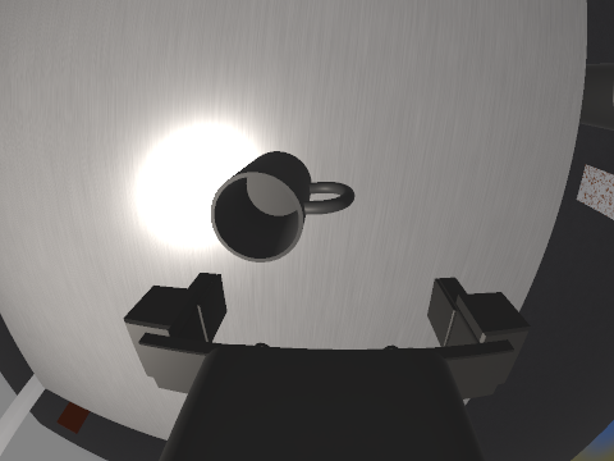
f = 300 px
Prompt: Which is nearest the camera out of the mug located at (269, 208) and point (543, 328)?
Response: The mug located at (269, 208)

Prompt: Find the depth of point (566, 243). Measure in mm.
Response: 1120 mm

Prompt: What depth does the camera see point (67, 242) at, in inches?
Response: 13.2 in

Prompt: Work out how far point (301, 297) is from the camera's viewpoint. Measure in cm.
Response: 33.4 cm

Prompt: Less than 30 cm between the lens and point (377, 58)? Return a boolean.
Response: True

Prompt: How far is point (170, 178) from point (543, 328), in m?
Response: 1.963 m

